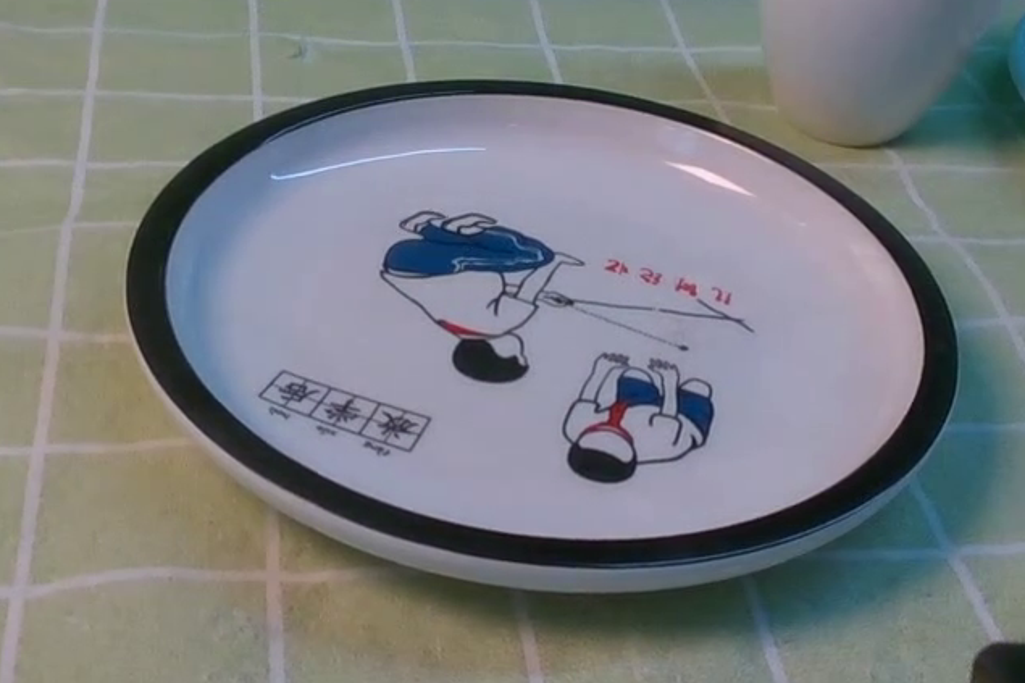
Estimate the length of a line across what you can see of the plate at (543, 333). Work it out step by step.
Real size: about 18.2 cm
Edges: (127, 277), (953, 395)
Size in the image = sqrt((953 - 127)^2 + (395 - 277)^2) = 834 px
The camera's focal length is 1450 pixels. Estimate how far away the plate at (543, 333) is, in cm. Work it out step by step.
Distance = focal length * real size / size in the image = 1450 * 18.2 / 834 = 31.6 cm
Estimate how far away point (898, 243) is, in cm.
36.4
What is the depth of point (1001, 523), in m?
0.320
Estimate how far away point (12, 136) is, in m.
0.402
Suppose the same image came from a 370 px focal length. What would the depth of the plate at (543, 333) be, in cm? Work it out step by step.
Distance = focal length * real size / size in the image = 370 * 18.2 / 834 = 8.1 cm
